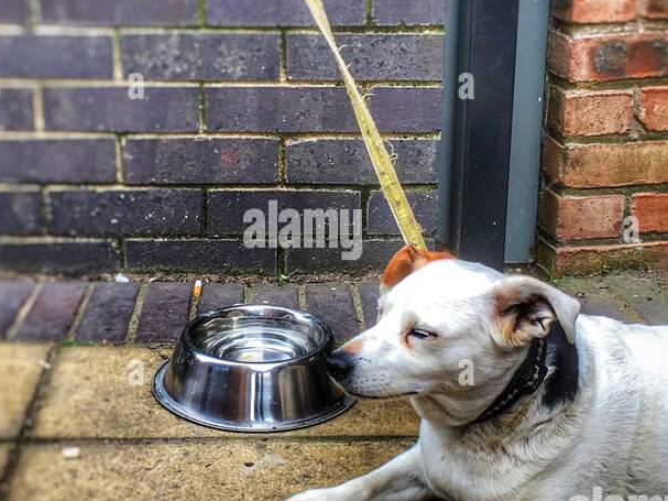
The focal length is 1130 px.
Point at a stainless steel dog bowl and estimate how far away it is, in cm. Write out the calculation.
Location: (251, 371)
Opposite edges: (154, 376), (326, 371)
Span in the image = √((326 - 154)² + (376 - 371)²) = 172 px
True span ≈ 22.0 cm
Distance from the camera = focal length · true span / span in the image = 1130 · 22.0 / 172 = 144.5 cm
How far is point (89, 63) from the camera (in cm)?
123.8
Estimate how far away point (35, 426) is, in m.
1.370
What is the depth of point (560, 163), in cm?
124.3
